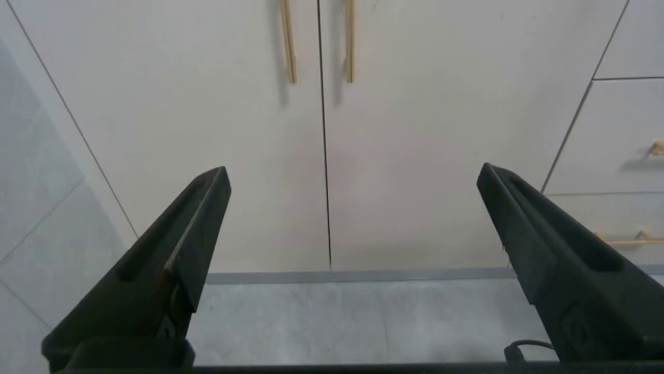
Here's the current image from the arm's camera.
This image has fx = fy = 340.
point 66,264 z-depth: 57 cm.
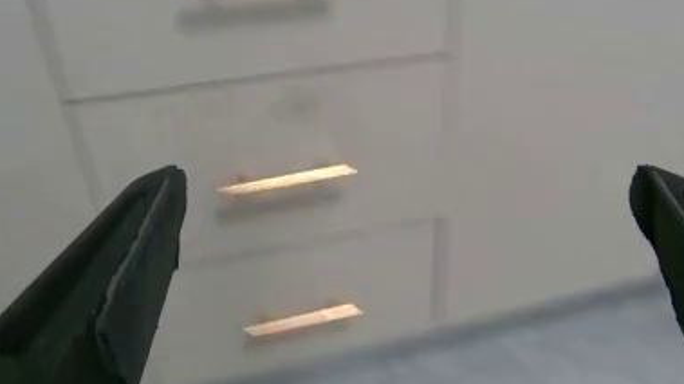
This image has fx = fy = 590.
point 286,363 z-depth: 93 cm.
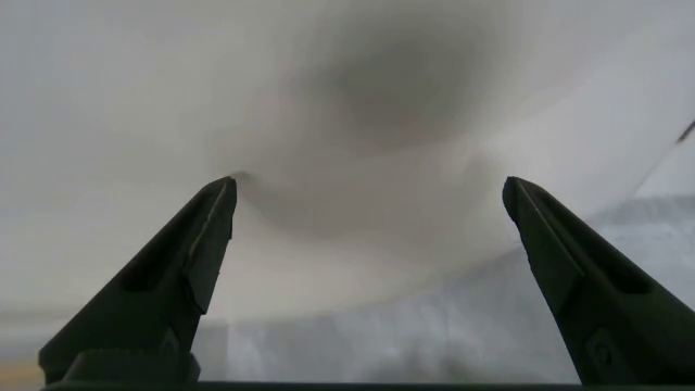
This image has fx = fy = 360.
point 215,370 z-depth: 86 cm.
